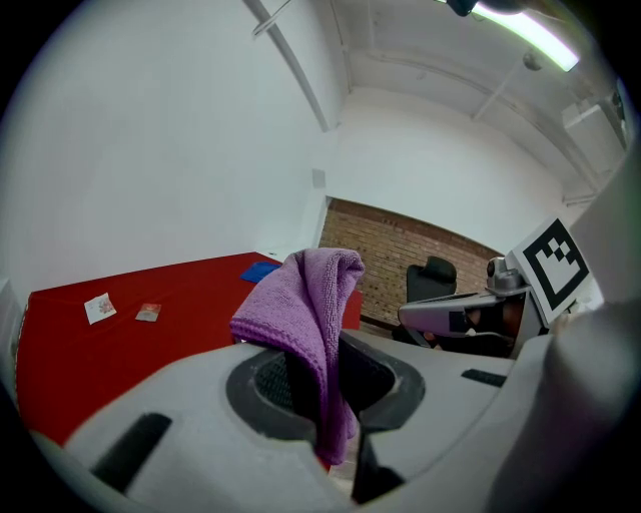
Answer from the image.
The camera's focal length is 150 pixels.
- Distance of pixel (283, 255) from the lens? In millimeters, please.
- approx. 1199 millimeters
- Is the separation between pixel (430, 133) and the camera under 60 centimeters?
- no
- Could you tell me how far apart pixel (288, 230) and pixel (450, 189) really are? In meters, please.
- approx. 1.897 meters
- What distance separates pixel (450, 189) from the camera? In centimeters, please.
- approx. 136.1 centimeters
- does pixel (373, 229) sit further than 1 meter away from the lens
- yes
